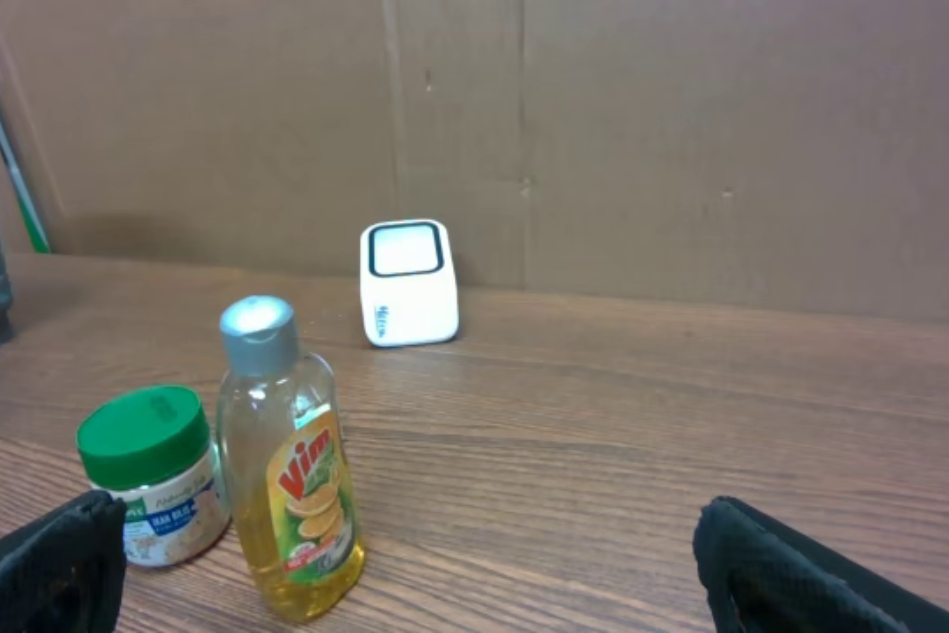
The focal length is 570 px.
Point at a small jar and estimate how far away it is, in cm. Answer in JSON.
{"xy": [146, 449], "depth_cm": 29.2}
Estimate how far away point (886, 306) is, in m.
0.517
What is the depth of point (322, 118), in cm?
66.0
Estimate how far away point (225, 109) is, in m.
0.712
